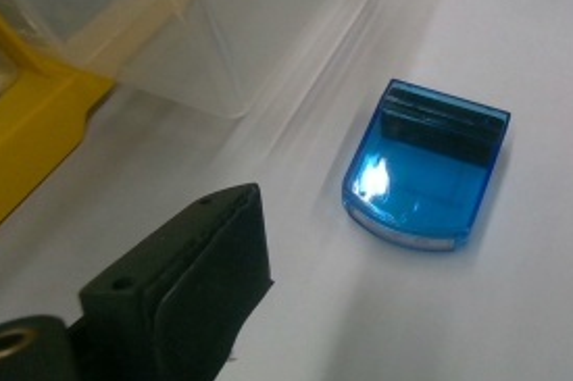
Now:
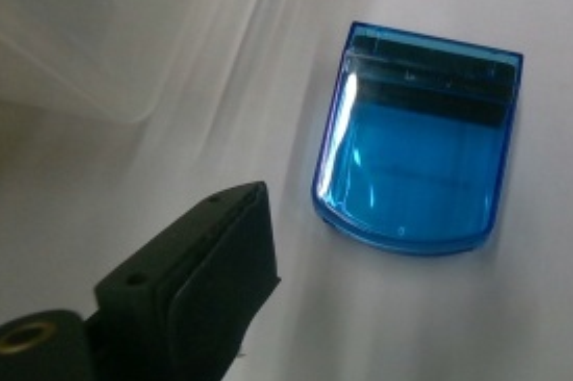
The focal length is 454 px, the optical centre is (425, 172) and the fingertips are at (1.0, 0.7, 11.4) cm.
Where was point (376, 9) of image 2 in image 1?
[410, 78]
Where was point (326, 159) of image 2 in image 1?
[355, 167]
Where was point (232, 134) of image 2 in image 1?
[290, 148]
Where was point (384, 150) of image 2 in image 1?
[399, 169]
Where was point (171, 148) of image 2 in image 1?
[245, 152]
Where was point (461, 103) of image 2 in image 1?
[461, 140]
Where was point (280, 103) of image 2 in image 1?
[328, 133]
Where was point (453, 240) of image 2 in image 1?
[443, 230]
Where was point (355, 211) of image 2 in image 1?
[372, 204]
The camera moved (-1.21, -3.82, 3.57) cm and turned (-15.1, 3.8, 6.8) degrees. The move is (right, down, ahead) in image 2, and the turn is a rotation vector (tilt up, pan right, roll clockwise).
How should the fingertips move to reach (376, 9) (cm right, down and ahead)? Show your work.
In image 1: (410, 78)
Lens distortion: small
Without the rotation = (410, 78) rotated by (15.1, -3.8, -6.8) degrees = (357, -53)
Shift in y = -53 - 9 = -62 px
Pixels from centre = -53 - 172 = -225 px
Depth = (focal length * move down - pixels from centre * move ahead) / shift = (454 * (-3.82) - (-225) * 3.57) / (-62) = (-1734.28 - (-803.25)) / (-62) = -931.03 / (-62) = 15.0 cm
Right of the camera = (x - centre x) * depth / focal length = (376 - 425) * 15.0 / 454 = -1.6 cm
Down from the camera = (y - centre y) * depth / focal length = (9 - 172) * 15.0 / 454 = -5.4 cm
Offset = (right, down, depth) - fingertips = (-1.6, -5.4, 15.0) - (1.0, 0.7, 11.4) = (-2.6, -6.1, 3.6) cm
Between the fingers? no
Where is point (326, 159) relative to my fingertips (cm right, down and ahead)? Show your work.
In image 1: (355, 167)
Lens distortion: small
Without the rotation = (355, 167) rotated by (15.1, -3.8, -6.8) degrees = (313, 54)
Shift in y = 54 - 159 = -105 px
Pixels from centre = 54 - 172 = -118 px
Depth = (focal length * move down - pixels from centre * move ahead) / shift = (454 * (-3.82) - (-118) * 3.57) / (-105) = (-1734.28 - (-421.26)) / (-105) = -1313.02 / (-105) = 12.5 cm
Right of the camera = (x - centre x) * depth / focal length = (326 - 425) * 12.5 / 454 = -2.7 cm
Down from the camera = (y - centre y) * depth / focal length = (159 - 172) * 12.5 / 454 = -0.4 cm
Offset = (right, down, depth) - fingertips = (-2.7, -0.4, 12.5) - (1.0, 0.7, 11.4) = (-3.7, -1.1, 1.1) cm
Between the fingers? maybe
